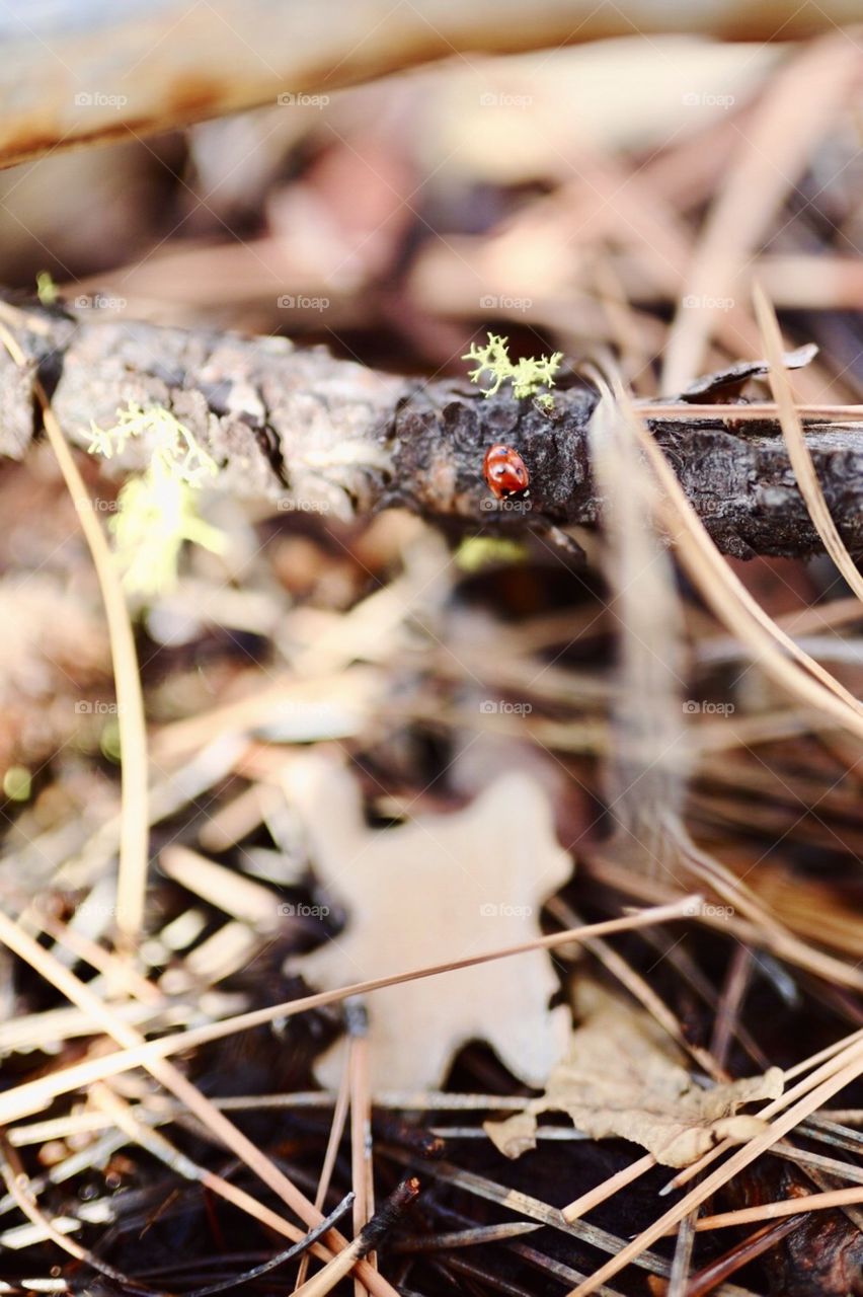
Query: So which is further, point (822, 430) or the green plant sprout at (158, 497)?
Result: The green plant sprout at (158, 497).
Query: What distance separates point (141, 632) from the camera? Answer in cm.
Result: 10.2cm.
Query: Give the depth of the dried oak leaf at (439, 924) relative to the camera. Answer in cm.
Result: 9.2cm.
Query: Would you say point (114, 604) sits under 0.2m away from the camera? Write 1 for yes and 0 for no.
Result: 1
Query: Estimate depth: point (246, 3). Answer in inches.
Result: 3.2in.
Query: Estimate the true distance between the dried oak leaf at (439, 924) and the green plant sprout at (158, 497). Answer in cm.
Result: 5.3cm.
